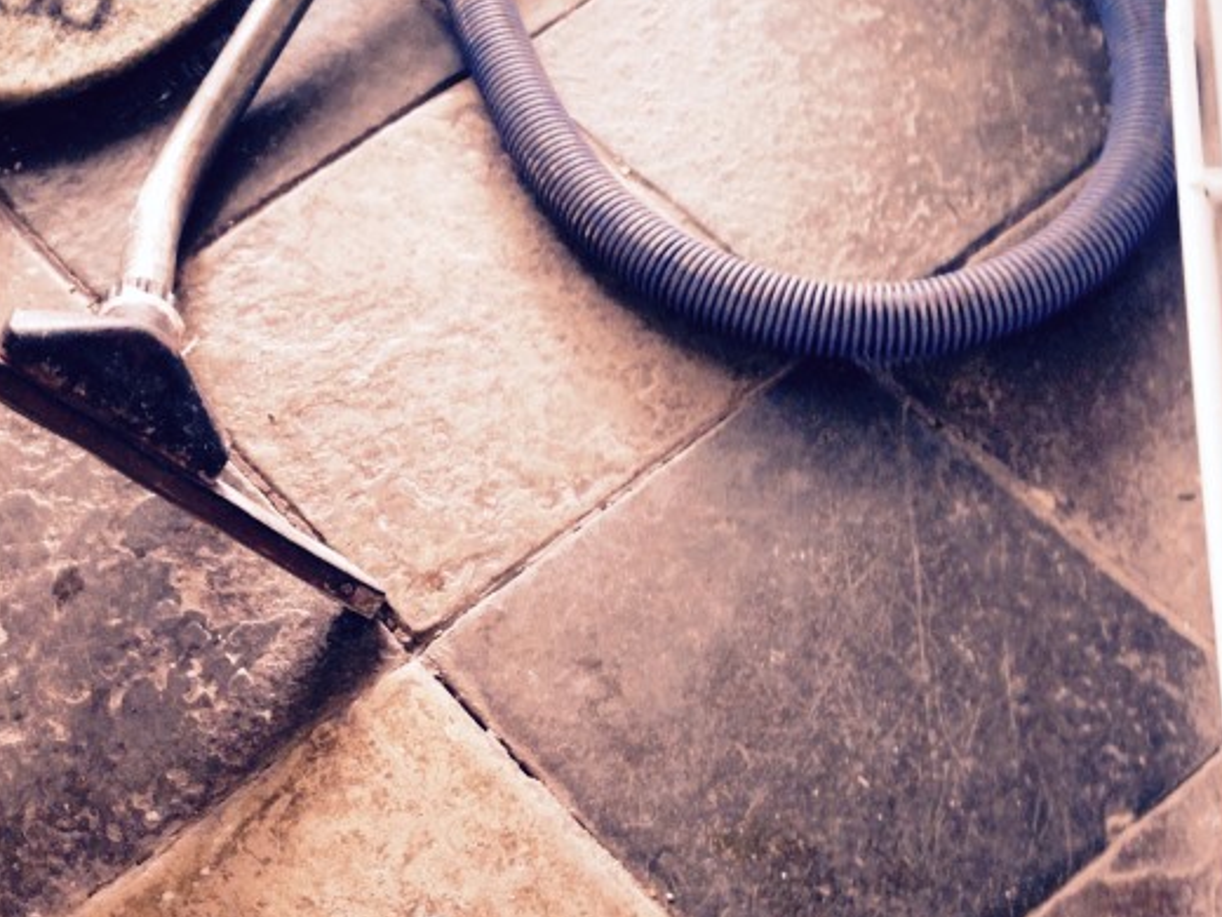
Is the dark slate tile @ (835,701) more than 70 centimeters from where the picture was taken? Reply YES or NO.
YES
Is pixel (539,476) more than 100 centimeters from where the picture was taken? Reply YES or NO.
YES
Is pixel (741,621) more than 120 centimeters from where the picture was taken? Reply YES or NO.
YES
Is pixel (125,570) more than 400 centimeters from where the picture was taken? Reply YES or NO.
NO
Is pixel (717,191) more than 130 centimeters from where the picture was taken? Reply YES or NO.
YES
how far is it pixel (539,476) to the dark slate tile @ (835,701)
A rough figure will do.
22 centimeters
